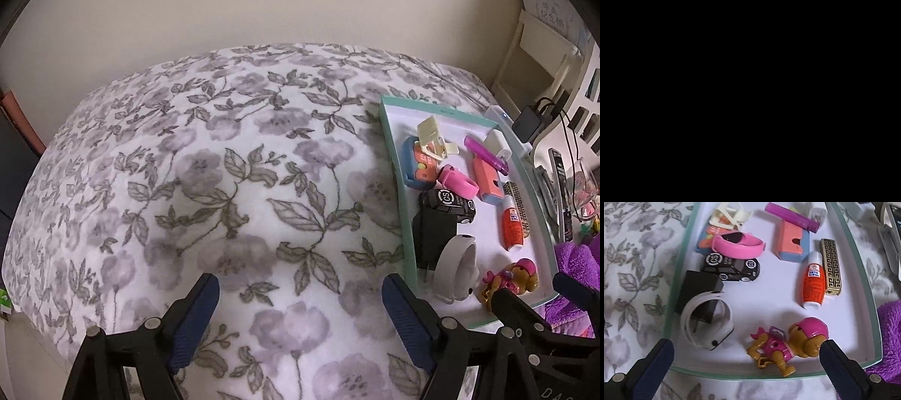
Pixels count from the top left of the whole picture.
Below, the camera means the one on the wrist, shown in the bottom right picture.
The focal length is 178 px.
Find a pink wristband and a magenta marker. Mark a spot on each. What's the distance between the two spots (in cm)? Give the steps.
Pink wristband: at (739, 245), depth: about 19.1 cm
Magenta marker: at (792, 216), depth: about 22.0 cm
Gap in the image plane: about 8.7 cm
Depth gap = 22.0 - 19.1 = 2.9 cm
Straight-line distance = sqrt(gap in the image plane^2 + depth gap^2) = sqrt(8.7^2 + 2.9^2) = 9.2 cm
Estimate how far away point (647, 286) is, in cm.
22.7
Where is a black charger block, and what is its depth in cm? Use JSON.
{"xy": [707, 318], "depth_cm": 18.1}
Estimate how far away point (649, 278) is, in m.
0.233
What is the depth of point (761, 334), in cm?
17.2
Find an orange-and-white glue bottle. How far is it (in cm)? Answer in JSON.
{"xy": [812, 284], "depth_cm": 18.4}
